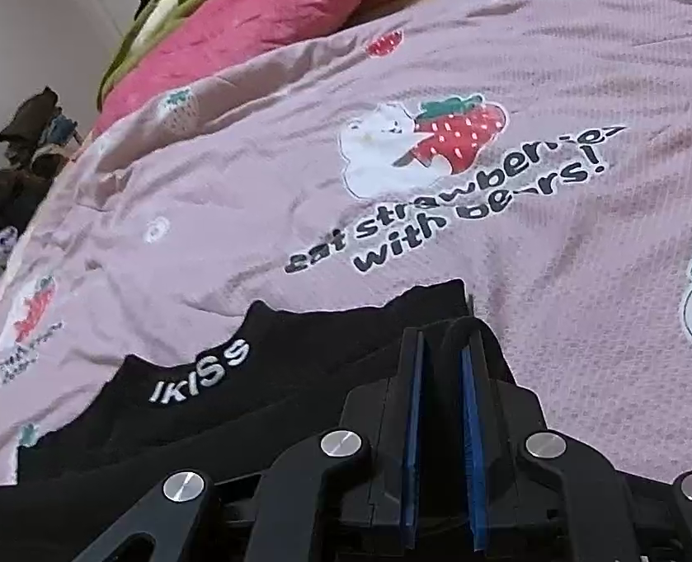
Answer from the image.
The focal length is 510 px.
Q: what's the gap in depth from point (367, 399) to point (571, 431)
(Unit: millimeters) Number only.
A: 101
Q: what's the gap in depth from point (611, 509) to point (624, 460)
(Unit: millimeters) Number only.
A: 117
Q: what's the gap in depth from point (504, 292) to point (111, 360)
(Unit: millimeters) Number only.
A: 149
